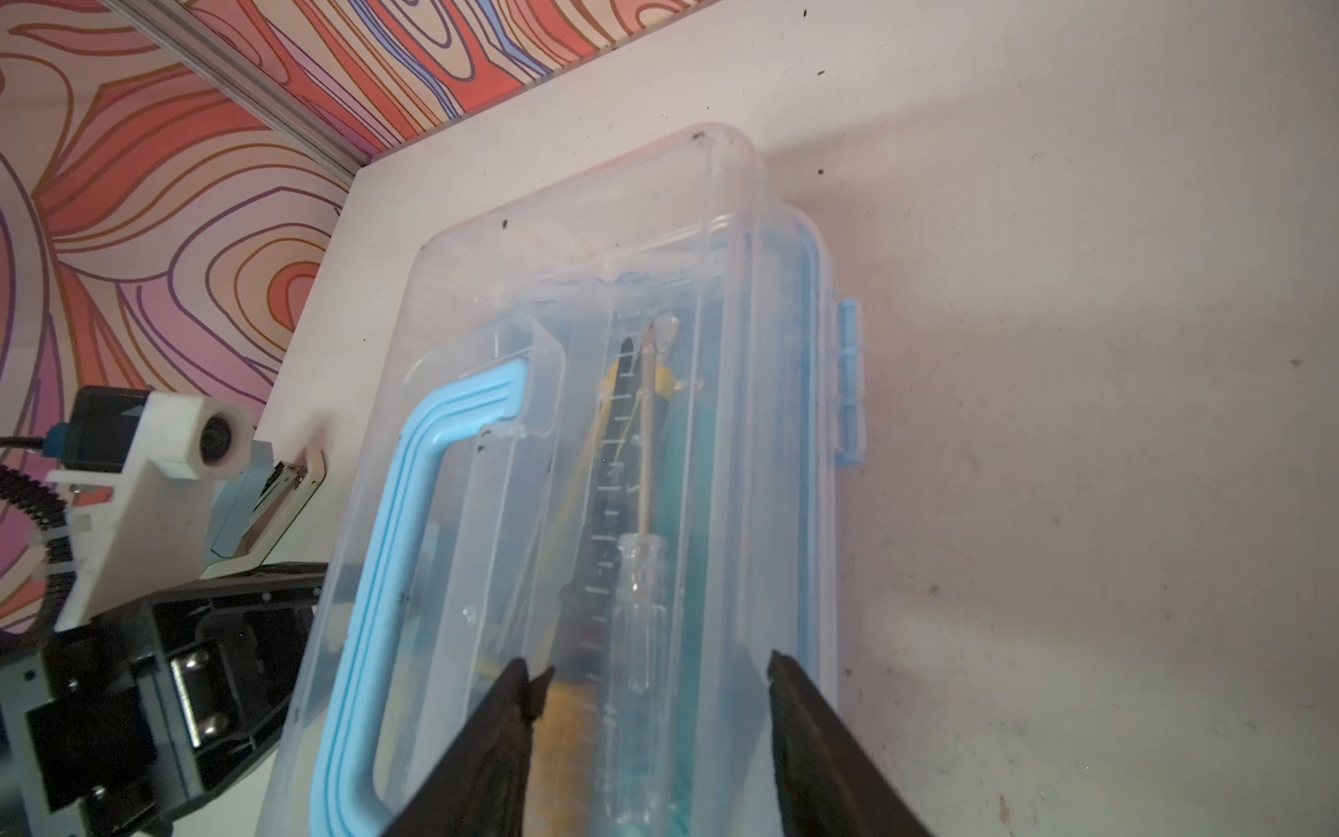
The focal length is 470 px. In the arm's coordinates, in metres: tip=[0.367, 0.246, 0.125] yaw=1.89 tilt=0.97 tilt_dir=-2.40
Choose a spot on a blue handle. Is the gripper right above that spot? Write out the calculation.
Blue handle: pixel (476, 402)
Spot straight below the gripper: (789, 648)
Gap right in the picture: about -0.055 m
Gap up in the picture: about 0.069 m
Picture right, in the arm's axes = (cos(yaw), sin(yaw)) = (cos(1.89), sin(1.89)) = (-0.314, 0.949)
Picture up, in the arm's axes = (-sin(yaw), cos(yaw)) = (-0.949, -0.314)
Move = gap right * picture right + gap up * picture up = -0.055 * (-0.314, 0.949) + 0.069 * (-0.949, -0.314) = (-0.048, -0.074) m
Target = tip + move = (0.367, 0.246) + (-0.048, -0.074) = (0.319, 0.172) m
Length of the move = sqrt((-0.048)^2 + (-0.074)^2) = 0.088 m
Lined up (within 0.02 m)? 0.088 >= 0.02, so no
